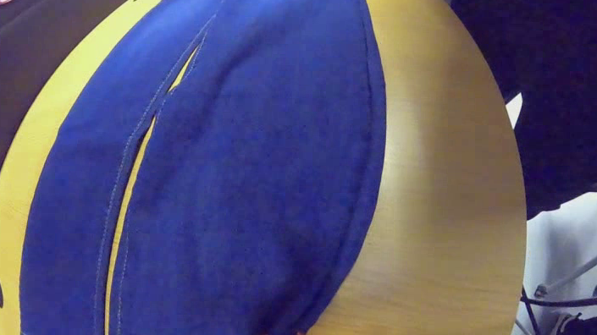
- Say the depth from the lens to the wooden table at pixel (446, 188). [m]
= 0.146
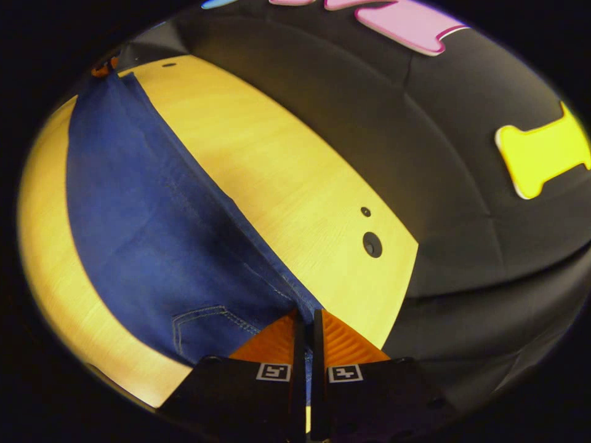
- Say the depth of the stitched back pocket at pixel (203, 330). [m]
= 0.141
